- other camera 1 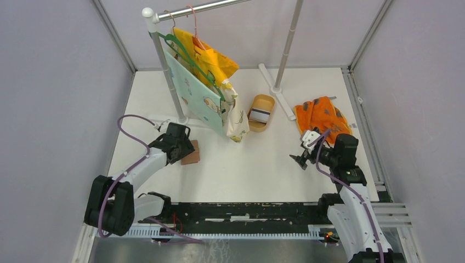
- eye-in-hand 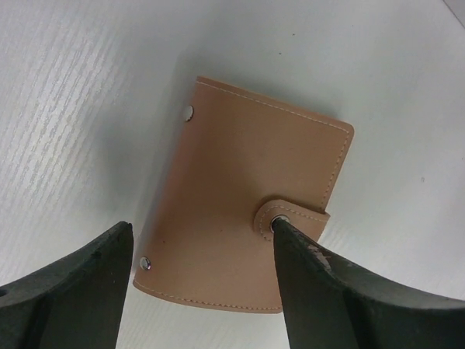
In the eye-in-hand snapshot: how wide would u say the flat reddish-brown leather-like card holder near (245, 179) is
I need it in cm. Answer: 8.0 centimeters
